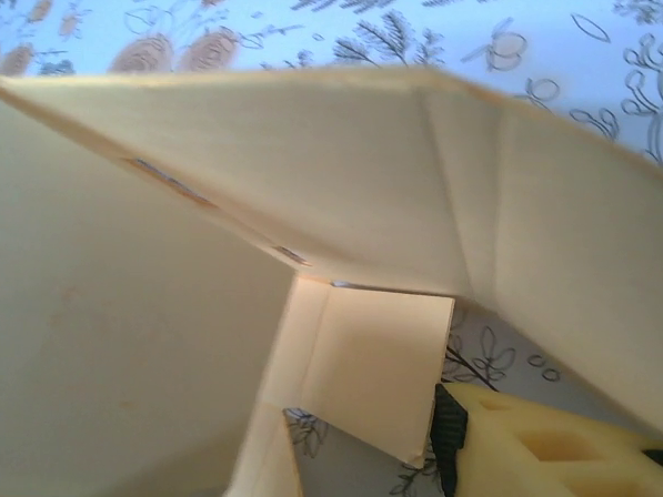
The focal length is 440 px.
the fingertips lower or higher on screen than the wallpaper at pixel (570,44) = lower
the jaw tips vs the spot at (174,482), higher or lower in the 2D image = higher
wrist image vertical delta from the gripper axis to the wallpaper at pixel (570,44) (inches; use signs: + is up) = +2.8
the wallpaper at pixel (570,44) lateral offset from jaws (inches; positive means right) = +3.0
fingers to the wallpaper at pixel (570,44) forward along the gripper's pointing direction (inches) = 2.7
